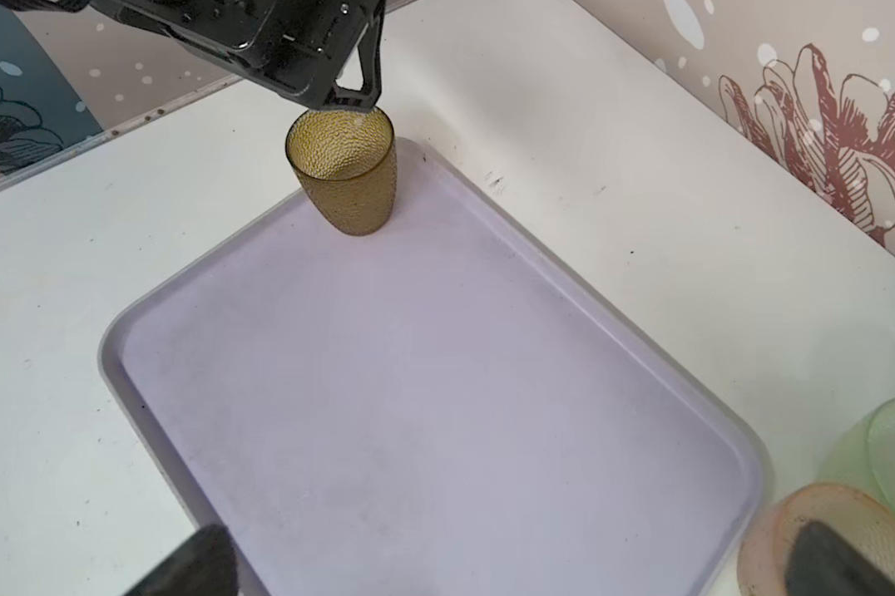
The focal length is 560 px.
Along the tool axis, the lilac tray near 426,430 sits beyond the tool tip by 20.9cm.
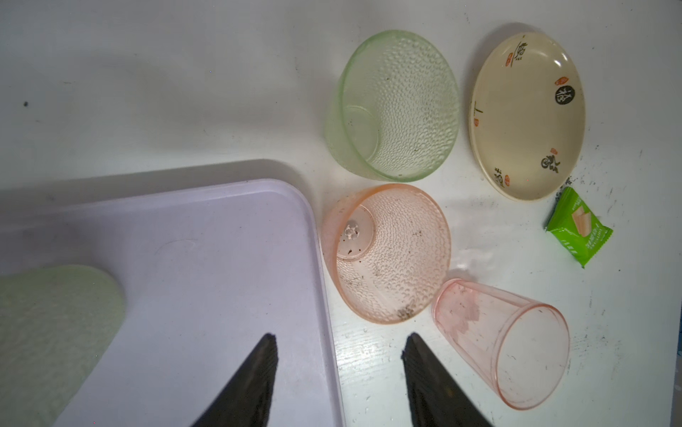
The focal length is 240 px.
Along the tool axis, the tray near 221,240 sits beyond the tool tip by 8.6cm.
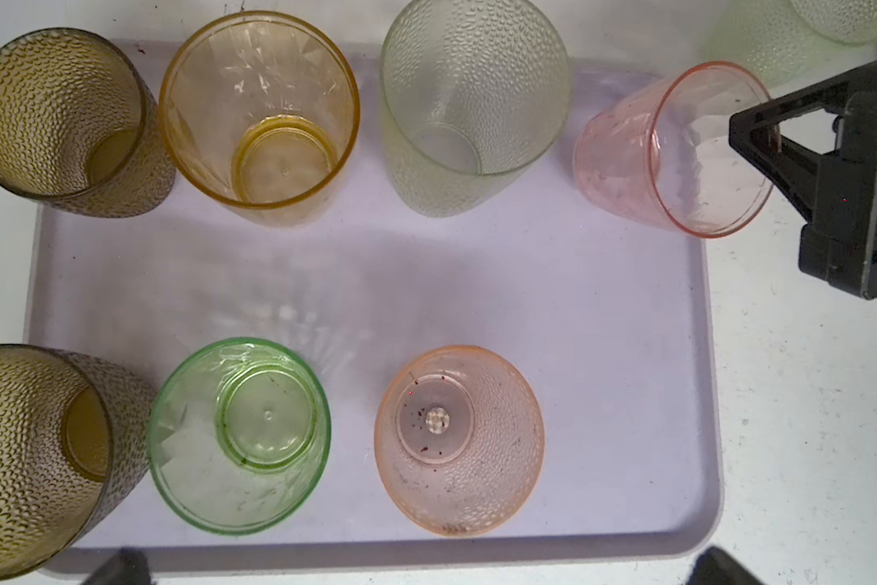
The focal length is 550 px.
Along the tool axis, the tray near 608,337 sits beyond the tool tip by 21.1cm.
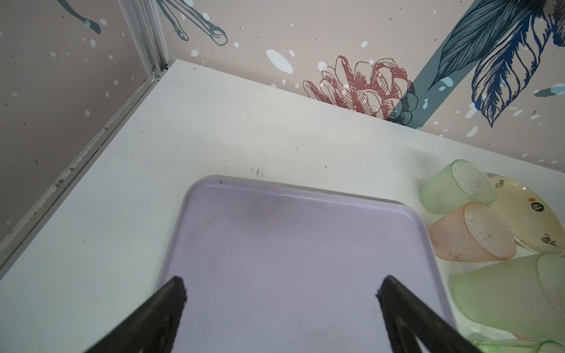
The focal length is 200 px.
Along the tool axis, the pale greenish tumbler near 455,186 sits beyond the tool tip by 19.2cm.
